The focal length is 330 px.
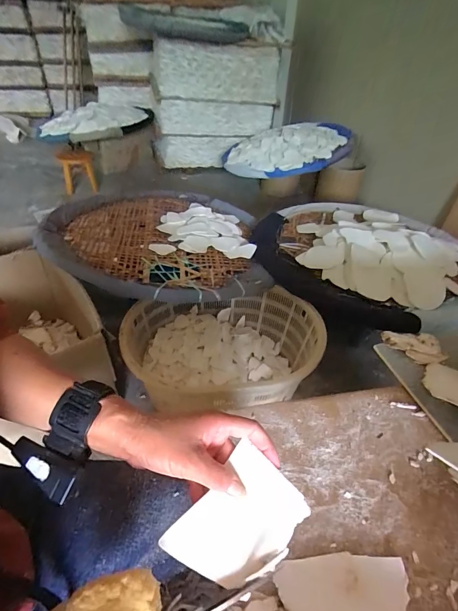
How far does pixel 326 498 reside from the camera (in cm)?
37.9

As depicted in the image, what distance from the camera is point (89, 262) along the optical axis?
43.11 inches

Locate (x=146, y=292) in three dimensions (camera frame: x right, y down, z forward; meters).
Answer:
(-0.243, -0.038, 0.974)

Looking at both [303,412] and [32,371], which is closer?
[32,371]

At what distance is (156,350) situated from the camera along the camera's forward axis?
40.98 inches

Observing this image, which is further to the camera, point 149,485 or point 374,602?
point 149,485

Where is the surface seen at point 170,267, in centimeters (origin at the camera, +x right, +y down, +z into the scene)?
(-20.2, -13.2, 114.3)

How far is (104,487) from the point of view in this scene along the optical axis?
0.404 metres

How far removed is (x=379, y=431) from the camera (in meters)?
0.435

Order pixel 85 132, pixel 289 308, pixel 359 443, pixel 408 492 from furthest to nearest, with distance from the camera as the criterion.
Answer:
1. pixel 85 132
2. pixel 289 308
3. pixel 359 443
4. pixel 408 492

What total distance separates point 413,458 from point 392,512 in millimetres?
73

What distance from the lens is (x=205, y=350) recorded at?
107.2 centimetres

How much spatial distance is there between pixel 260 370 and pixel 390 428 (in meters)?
0.647

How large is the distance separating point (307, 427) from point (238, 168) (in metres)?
2.217

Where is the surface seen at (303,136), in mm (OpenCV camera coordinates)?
(472, -1065, 2101)

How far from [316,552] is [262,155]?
2420 mm

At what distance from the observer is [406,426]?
44.0cm

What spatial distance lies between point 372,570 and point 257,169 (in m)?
2.205

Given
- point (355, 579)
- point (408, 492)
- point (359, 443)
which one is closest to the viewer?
point (355, 579)

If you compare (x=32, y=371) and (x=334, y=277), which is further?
(x=334, y=277)

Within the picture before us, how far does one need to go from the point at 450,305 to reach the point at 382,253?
0.856ft

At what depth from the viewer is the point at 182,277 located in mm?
1102

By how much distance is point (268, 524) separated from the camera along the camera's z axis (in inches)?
11.12
